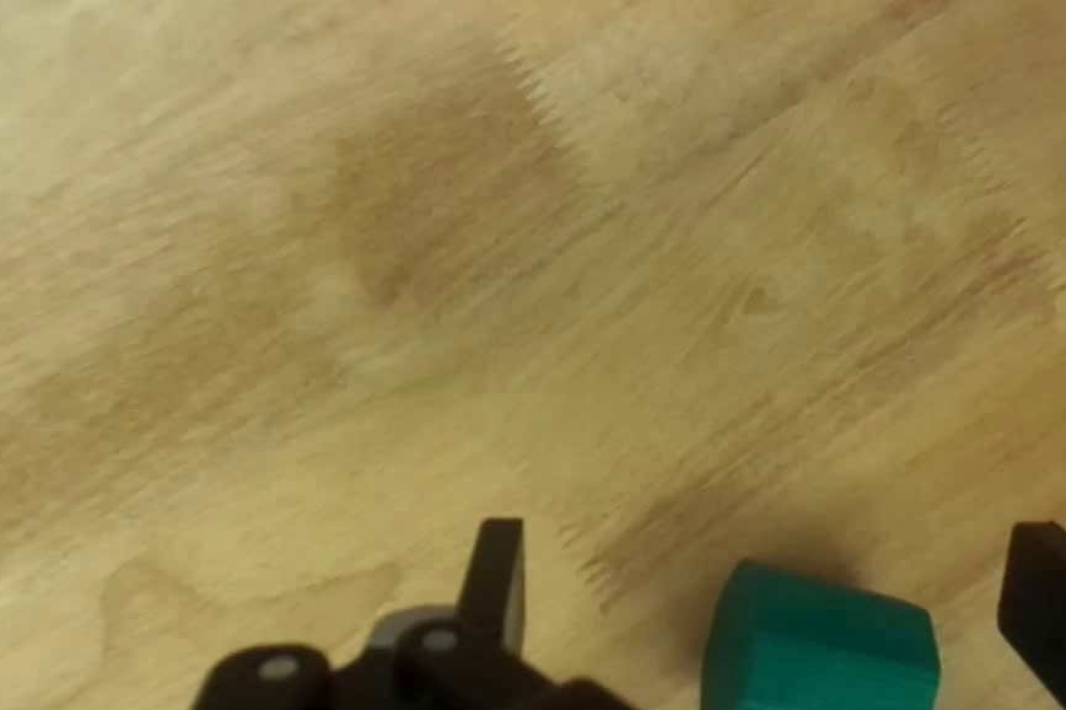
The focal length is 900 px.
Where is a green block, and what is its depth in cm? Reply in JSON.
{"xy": [824, 663], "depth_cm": 17.7}
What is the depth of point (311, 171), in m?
0.203
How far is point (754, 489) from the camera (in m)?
0.211
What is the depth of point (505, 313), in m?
0.207
